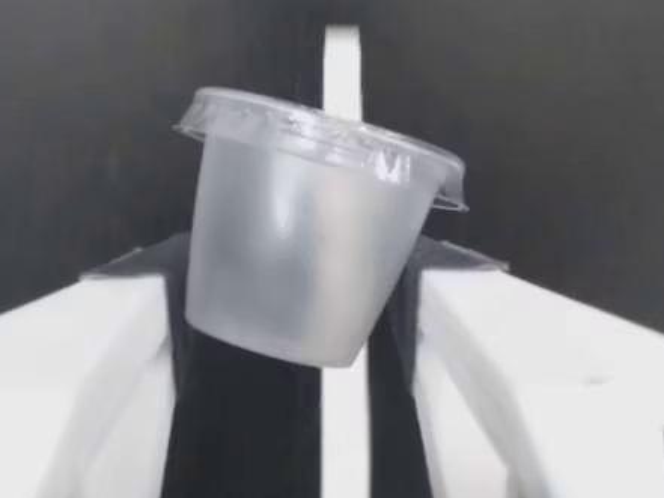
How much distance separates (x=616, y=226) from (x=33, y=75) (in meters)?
0.145

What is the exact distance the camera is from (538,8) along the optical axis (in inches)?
9.99

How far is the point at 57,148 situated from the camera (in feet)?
0.743

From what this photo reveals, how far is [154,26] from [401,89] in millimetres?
66

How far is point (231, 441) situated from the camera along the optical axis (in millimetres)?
194

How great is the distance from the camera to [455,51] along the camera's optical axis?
245 millimetres

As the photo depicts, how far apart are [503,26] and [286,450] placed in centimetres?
12.6

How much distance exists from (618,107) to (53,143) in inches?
5.44

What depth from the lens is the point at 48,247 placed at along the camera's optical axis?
0.214m

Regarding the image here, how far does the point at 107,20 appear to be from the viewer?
0.803 ft

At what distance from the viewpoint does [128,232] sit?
0.216 metres

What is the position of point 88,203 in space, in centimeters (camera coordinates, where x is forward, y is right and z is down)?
(22.0, -5.6, -1.0)

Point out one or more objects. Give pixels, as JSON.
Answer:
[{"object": "clear lid", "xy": [322, 142]}, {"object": "cup", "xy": [300, 252]}]

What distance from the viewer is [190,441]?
0.634ft

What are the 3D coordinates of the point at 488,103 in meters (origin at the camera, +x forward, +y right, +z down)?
(0.238, 0.039, -0.036)
